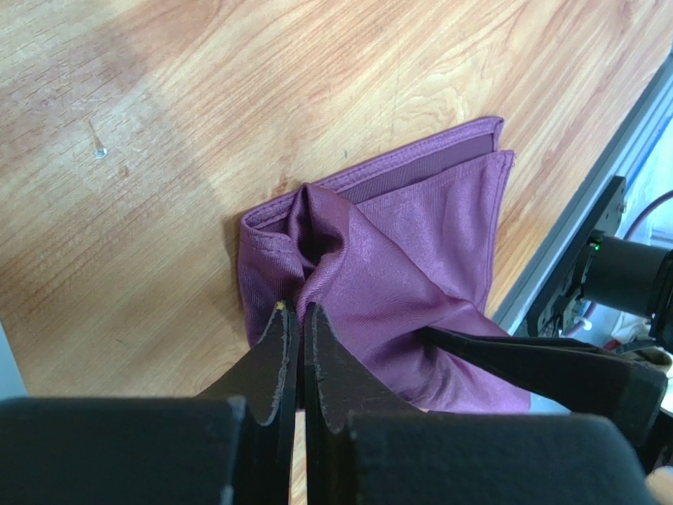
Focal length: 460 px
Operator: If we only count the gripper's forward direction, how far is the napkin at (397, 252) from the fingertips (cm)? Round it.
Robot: About 5 cm.
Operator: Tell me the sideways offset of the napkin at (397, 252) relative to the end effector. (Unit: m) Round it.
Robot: My estimate is 0.04 m to the right.
